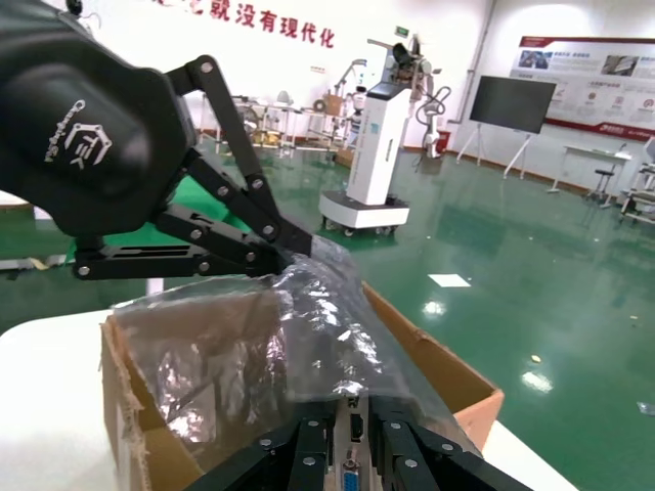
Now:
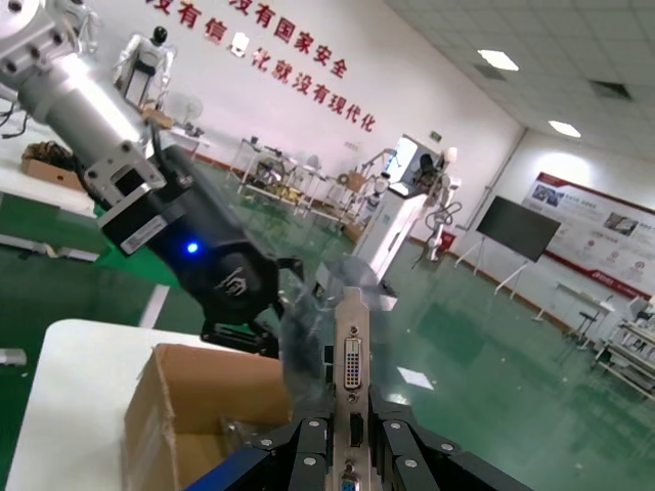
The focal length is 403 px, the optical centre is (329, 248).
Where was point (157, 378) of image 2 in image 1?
[112, 364]
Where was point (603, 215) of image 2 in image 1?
[599, 62]
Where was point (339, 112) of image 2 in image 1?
[293, 35]
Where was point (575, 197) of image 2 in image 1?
[565, 52]
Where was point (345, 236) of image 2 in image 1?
[339, 164]
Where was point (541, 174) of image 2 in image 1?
[524, 38]
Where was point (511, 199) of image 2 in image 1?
[498, 76]
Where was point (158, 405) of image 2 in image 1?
[119, 400]
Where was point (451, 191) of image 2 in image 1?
[435, 76]
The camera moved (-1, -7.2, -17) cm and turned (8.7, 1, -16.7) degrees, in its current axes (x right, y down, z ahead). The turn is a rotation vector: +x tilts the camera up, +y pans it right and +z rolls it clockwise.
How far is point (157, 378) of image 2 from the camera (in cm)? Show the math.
In image 1: (112, 364)
Lens distortion: small
Without the rotation = (112, 364) rotated by (-8.7, -1, 16.7) degrees = (58, 360)
Parallax in x = 58 - 157 = -99 px
Pixels from centre = 58 - 329 = -271 px
Depth = (focal length * move right - pixels from centre * move ahead) / parallax = (403 * (-1) - (-271) * (-17)) / (-99) = (-403 - 4607) / (-99) = -5010 / (-99) = 50.6 cm
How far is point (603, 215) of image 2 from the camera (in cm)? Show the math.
In image 1: (599, 62)
Lens distortion: small
Without the rotation = (599, 62) rotated by (-8.7, -1, 16.7) degrees = (609, 211)
Parallax in x = 609 - 603 = 6 px, too small to triangulate
Depth ~ 598.4 cm
